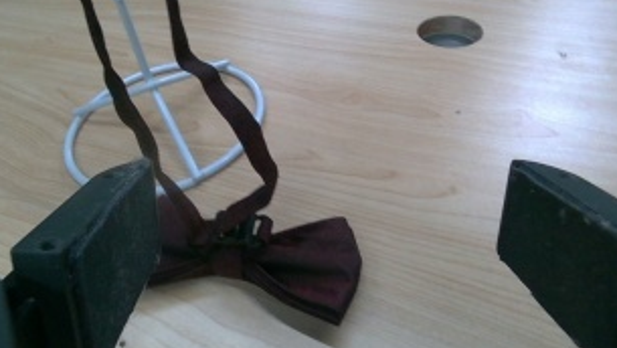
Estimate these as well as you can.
(1) Quick one: depth of the bow at 292,257? Measure in centimeters. Leave out the unit.
Solution: 19.6
(2) Quick one: depth of the surface at 338,264? Measure in centimeters. Leave out the unit.
Solution: 19.4
(3) Quick one: depth of the surface at 102,104? Measure in centimeters. Leave out the unit.
Solution: 30.0
